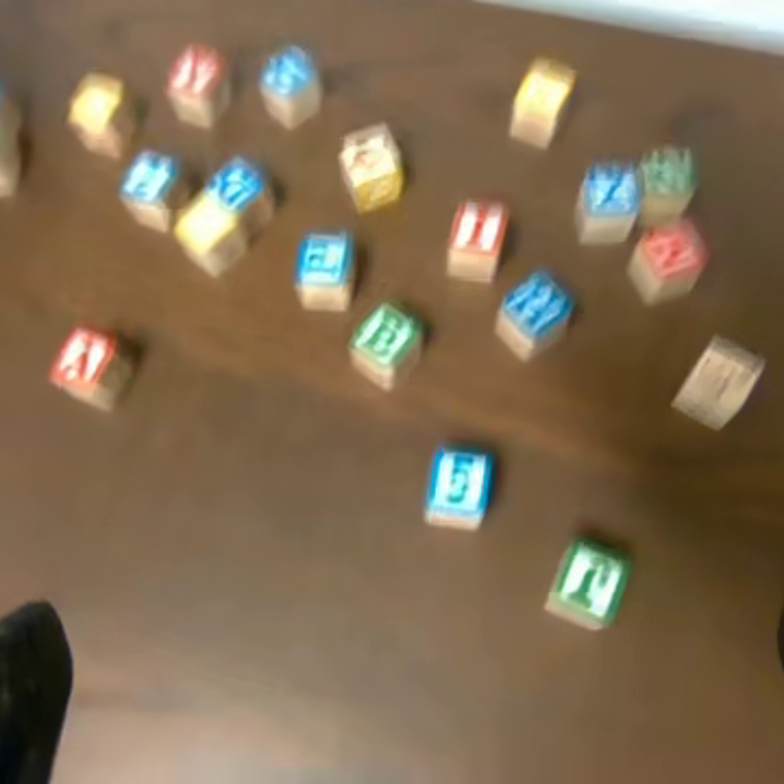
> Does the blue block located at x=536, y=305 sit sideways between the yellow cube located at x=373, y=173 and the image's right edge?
Yes.
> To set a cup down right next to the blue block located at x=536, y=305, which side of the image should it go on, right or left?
Right.
